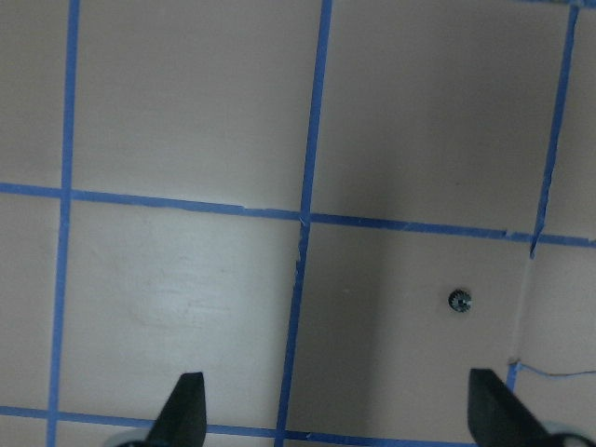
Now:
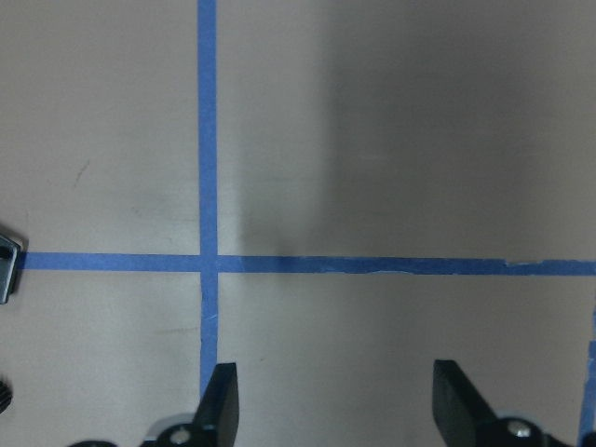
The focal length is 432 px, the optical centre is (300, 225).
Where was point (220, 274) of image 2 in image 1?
out of view
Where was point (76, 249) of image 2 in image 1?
out of view
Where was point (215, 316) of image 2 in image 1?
out of view
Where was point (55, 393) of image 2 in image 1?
out of view
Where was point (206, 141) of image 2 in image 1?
out of view
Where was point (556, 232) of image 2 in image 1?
[221, 159]
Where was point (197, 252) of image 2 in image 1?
out of view
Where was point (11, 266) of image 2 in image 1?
out of view
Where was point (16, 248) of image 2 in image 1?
out of view
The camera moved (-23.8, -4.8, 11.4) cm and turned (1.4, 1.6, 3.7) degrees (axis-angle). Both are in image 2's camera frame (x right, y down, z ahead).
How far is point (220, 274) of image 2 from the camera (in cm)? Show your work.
Same point in image 1: out of view, so can't triangulate
Estimated depth: about 25.2 cm
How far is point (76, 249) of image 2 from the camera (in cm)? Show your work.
Same point in image 1: out of view, so can't triangulate
Estimated depth: about 24.5 cm
